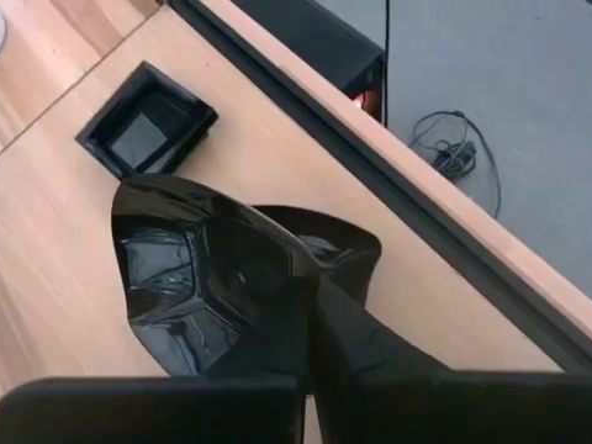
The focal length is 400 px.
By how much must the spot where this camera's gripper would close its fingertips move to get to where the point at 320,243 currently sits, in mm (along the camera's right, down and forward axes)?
(7, -10, 63)

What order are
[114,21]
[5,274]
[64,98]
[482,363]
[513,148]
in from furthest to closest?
[513,148]
[114,21]
[64,98]
[5,274]
[482,363]

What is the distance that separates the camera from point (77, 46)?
0.333 metres

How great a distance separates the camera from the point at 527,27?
3.708ft

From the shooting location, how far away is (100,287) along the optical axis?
21.8 cm

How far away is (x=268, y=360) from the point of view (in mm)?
61

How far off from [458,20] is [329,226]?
4.068 feet

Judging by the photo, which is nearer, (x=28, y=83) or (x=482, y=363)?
(x=482, y=363)

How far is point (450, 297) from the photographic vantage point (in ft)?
0.607

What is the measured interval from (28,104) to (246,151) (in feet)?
0.772

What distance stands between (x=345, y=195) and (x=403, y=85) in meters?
1.059

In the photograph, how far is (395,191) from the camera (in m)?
0.209

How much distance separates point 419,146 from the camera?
1099 millimetres

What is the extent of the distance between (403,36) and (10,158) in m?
1.182

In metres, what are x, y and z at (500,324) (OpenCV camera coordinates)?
(0.088, 0.045, 0.179)

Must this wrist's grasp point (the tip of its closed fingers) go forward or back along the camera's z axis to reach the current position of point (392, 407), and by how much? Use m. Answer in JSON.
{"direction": "back", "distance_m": 0.059}

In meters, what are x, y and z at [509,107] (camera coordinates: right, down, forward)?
(0.559, -0.299, 1.083)

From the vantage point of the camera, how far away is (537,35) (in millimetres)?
1119

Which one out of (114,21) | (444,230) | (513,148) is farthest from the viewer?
(513,148)

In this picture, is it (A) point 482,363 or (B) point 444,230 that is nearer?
(A) point 482,363

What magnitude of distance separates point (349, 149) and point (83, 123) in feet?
0.566

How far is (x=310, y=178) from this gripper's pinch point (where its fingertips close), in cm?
11.1

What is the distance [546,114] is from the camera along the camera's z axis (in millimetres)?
1060

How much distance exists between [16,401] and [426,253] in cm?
18.1

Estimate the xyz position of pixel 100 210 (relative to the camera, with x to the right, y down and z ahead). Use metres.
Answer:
(-0.117, -0.007, 0.231)

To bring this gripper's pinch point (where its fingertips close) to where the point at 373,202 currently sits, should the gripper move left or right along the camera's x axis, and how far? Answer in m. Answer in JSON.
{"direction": "right", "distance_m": 0.035}

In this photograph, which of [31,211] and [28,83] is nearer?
[31,211]
